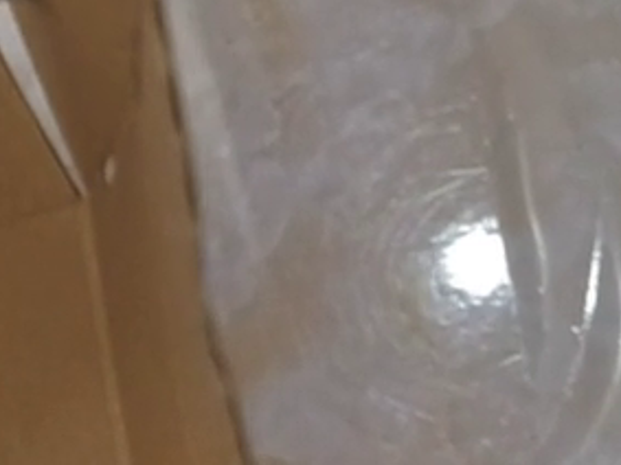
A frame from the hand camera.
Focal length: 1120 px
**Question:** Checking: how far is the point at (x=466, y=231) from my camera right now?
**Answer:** About 294 mm

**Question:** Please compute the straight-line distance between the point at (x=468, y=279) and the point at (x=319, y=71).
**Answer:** About 70 mm

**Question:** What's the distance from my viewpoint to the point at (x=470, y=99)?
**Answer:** About 301 mm

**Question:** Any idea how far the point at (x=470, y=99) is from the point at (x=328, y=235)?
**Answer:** About 54 mm

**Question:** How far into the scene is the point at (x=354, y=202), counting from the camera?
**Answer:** About 297 mm

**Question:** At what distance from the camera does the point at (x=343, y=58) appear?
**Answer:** About 305 mm

